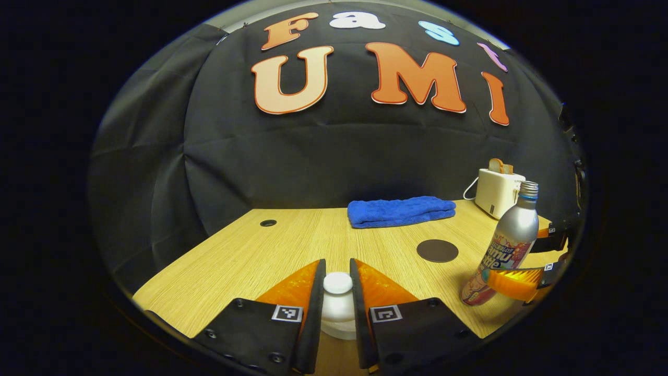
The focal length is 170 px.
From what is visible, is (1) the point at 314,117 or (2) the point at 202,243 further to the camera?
(1) the point at 314,117

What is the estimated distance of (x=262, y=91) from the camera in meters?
0.480

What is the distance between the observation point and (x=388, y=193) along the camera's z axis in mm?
581

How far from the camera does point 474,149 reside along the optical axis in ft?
1.472

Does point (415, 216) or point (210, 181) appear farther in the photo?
point (210, 181)

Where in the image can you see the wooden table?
[250, 256]

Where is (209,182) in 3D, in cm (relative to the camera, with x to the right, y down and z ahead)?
(-52.0, -4.0, 55.3)

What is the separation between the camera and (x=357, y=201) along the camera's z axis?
1.946 ft

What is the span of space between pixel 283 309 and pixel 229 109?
28.73 inches

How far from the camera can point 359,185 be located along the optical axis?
0.581 metres

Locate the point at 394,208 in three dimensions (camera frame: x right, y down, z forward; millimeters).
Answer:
(190, 63, 497)

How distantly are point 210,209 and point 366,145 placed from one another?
696mm

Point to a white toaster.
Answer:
(498, 192)

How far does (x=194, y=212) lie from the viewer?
20.95 inches

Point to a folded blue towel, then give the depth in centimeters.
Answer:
(401, 210), 47.2 centimeters

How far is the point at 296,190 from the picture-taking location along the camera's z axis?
609 millimetres

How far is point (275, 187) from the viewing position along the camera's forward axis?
611mm

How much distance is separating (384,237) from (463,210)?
1.108 feet

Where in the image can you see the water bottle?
(508, 245)

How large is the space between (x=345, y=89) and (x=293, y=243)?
0.549m

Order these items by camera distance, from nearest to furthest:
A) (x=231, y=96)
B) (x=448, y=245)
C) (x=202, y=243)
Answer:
(x=448, y=245) → (x=202, y=243) → (x=231, y=96)

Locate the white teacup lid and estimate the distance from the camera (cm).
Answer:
[337, 295], 9.6 cm

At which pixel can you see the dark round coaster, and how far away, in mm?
(437, 250), 275 mm
